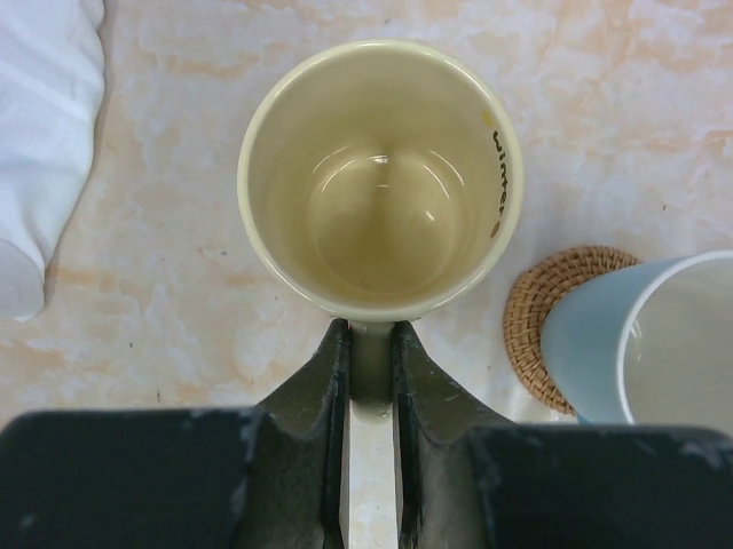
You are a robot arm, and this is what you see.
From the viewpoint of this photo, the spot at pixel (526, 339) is 9.9 inches away.
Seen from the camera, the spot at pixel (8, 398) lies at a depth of 10.2 inches.
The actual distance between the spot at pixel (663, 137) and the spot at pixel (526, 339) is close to 5.8 inches.
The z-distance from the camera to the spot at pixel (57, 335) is 10.3 inches.
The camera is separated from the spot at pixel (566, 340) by 7.8 inches.
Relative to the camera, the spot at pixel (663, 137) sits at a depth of 10.4 inches.
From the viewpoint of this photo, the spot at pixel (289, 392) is 3.4 inches away.
